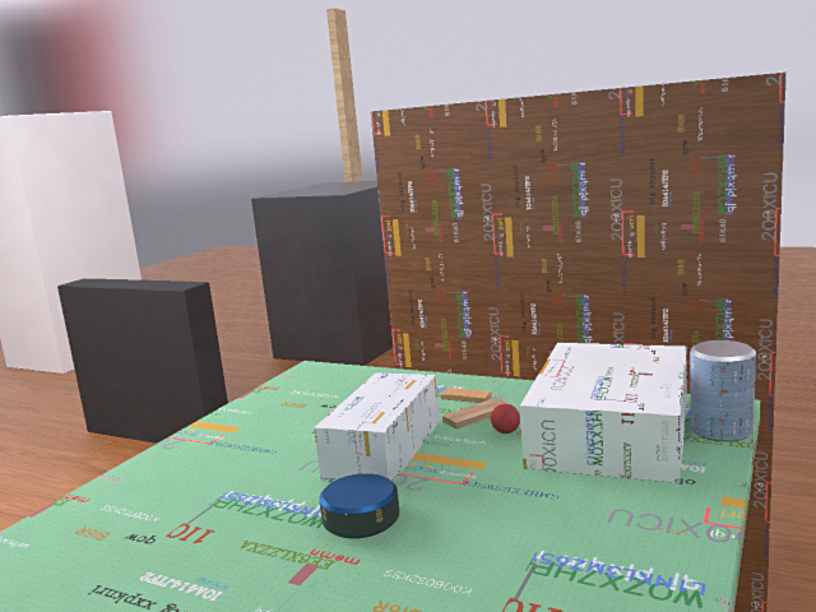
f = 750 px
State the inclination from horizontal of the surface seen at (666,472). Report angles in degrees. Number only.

90

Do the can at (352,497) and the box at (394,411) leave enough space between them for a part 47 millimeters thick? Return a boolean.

False

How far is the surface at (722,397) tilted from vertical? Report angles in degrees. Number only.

0

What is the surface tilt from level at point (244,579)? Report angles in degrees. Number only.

0

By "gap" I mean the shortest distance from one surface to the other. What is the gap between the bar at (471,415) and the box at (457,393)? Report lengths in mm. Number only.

13

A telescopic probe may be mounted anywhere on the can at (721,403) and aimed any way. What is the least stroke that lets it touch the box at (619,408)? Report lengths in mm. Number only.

7

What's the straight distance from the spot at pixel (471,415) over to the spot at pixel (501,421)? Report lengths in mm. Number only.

74

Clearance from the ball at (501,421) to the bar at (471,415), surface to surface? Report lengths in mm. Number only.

34

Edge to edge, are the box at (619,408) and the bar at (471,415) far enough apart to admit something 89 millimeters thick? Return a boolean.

False

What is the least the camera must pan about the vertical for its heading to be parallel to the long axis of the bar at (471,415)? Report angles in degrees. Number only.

60

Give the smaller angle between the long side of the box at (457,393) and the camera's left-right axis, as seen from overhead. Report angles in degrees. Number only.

25

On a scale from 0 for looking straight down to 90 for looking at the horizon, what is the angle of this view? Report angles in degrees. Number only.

76

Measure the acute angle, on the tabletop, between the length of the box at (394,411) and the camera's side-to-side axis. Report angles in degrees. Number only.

70

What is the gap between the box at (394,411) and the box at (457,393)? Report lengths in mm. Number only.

80

